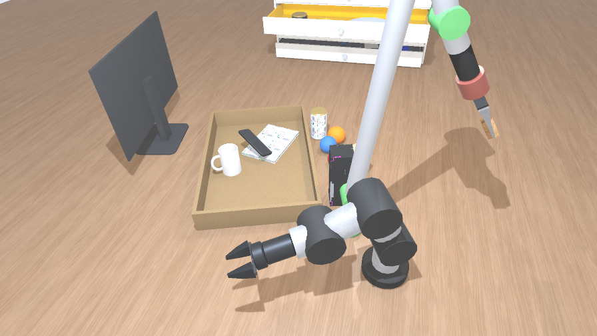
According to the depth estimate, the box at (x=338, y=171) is one hundred eleven centimetres from the camera.
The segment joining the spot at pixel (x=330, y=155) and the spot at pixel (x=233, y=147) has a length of forty-two centimetres.
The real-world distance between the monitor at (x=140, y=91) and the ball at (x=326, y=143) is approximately seventy-two centimetres.
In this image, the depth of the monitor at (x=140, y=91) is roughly one hundred thirty-four centimetres.
